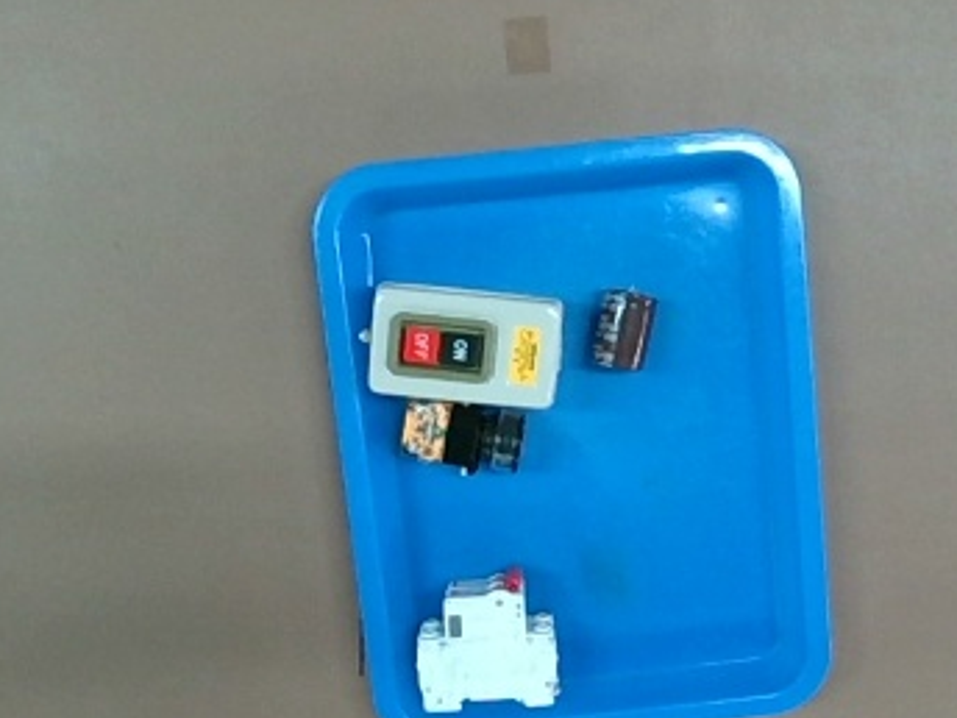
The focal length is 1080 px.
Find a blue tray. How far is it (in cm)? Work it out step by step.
Location: (657, 513)
Edges: (344, 464), (815, 418)
Apparent size = √((815 - 344)² + (464 - 418)²) = 473 px
Physical size ≈ 26.1 cm
Distance from the camera = focal length × physical size / apparent size = 1080 × 26.1 / 473 = 59.6 cm
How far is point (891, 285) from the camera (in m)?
0.617
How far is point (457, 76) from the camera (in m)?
0.591
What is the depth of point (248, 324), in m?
0.608
